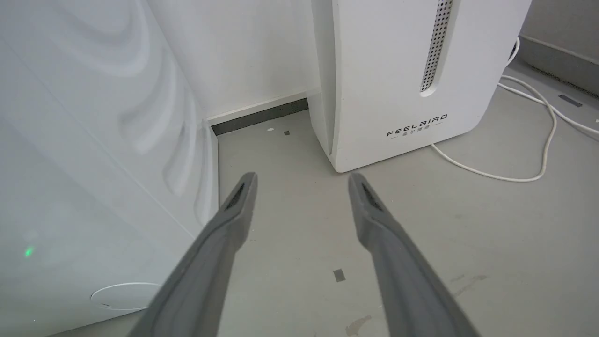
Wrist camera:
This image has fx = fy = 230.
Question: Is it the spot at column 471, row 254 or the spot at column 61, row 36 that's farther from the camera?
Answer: spot at column 471, row 254

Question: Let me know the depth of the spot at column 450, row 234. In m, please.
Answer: 0.424

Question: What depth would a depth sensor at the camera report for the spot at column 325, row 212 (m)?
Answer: 0.507

